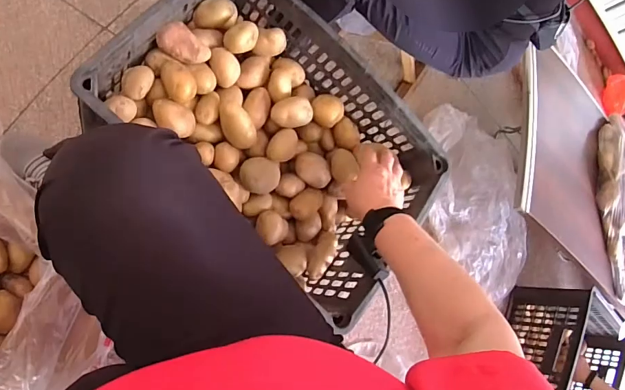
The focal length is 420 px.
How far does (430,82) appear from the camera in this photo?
3.646 ft

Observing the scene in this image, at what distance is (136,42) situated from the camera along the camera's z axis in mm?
511

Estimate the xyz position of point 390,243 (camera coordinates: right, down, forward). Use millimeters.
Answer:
(97, 56, 512)

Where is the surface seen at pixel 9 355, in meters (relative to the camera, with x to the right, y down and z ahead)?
(-0.376, 0.206, 0.408)

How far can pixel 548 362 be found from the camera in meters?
0.882

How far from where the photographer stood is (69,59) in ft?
2.224

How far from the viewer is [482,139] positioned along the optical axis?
99.0 cm

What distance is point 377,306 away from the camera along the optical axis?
899 millimetres

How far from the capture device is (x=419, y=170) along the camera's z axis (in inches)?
27.34

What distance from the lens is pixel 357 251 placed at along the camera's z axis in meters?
0.582

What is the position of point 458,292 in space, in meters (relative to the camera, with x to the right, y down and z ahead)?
(0.156, 0.095, 0.413)

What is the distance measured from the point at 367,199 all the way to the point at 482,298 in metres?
0.224

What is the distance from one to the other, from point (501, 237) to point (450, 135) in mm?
281

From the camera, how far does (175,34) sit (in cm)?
54.3
